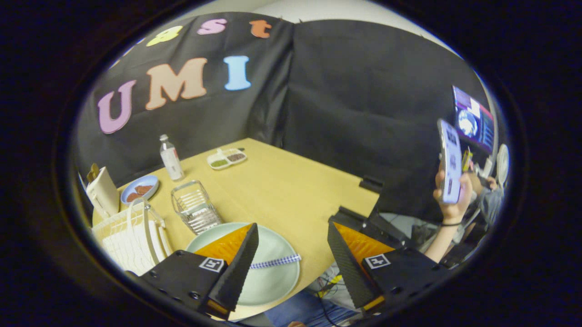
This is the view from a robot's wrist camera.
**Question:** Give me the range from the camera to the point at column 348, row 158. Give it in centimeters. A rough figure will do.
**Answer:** Depth: 106 cm.

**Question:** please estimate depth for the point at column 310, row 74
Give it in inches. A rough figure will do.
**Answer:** Approximately 38 in.

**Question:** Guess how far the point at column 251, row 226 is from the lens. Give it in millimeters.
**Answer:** 140 mm or so.

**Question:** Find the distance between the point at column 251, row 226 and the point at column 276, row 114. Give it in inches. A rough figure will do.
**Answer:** 45 in

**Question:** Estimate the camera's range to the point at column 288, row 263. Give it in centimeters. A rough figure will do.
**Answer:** It's about 21 cm away.

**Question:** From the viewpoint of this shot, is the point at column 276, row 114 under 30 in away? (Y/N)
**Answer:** N

